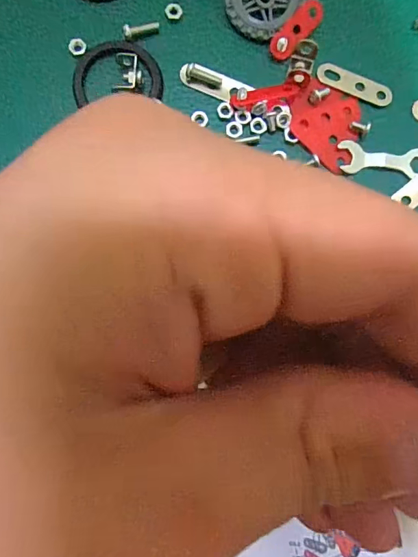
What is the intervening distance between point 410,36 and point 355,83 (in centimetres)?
3.4

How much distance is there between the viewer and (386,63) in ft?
0.590

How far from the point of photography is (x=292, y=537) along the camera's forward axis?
0.535 feet

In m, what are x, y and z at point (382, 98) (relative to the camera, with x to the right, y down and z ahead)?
(0.075, -0.078, 0.177)

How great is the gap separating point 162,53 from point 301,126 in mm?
68

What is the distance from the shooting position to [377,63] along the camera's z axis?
180 mm

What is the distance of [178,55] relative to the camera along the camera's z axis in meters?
0.177

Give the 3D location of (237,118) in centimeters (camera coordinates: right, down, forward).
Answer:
(1.2, -6.8, 17.3)

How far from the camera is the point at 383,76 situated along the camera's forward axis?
0.179m

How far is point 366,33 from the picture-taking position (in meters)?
0.180

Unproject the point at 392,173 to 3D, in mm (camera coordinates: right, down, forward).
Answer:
(79, -45, 175)

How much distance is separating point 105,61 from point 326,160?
0.336ft

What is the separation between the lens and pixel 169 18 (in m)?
0.175

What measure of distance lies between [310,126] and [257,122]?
2.3cm

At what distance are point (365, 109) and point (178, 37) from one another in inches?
3.43

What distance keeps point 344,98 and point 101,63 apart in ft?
0.343

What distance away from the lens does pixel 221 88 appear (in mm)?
174

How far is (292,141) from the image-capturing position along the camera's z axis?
0.568 feet
